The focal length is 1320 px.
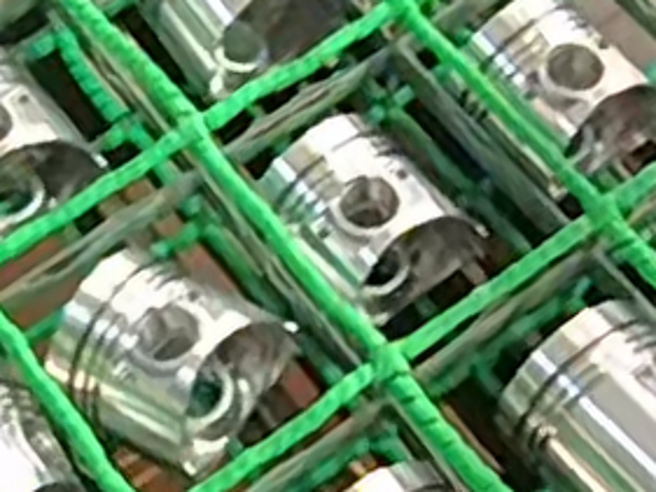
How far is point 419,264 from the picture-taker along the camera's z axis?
711mm

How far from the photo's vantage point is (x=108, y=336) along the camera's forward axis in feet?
2.049

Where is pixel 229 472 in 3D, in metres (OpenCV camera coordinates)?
(-0.042, 0.098, 0.563)

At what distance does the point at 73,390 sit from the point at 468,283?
0.731 feet

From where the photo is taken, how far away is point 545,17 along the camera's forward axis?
70.5 cm

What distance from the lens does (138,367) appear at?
0.596m

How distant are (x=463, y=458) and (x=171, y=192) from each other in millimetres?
214

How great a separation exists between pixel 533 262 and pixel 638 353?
0.212 ft

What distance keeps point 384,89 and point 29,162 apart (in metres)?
0.207

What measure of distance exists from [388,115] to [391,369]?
22.7 centimetres

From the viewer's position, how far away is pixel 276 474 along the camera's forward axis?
64.8cm

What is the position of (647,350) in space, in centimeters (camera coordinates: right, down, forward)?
(14.9, 4.9, 61.8)

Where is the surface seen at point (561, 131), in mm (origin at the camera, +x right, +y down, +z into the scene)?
(120, -59, 686)

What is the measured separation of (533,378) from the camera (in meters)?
0.625

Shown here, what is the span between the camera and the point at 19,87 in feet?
2.207

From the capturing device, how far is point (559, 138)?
26.93 inches

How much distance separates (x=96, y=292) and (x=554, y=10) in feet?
0.927

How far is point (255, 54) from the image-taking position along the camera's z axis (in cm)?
76.3
